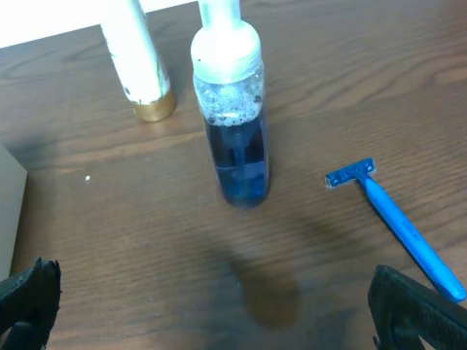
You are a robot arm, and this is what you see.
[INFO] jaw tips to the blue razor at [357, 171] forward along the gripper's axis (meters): 0.156
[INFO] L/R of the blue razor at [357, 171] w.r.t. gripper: right
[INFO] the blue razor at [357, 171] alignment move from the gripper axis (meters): 0.113 to the right; 0.031 down
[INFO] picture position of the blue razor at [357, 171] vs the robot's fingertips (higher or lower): higher
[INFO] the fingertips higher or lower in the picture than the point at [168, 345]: higher
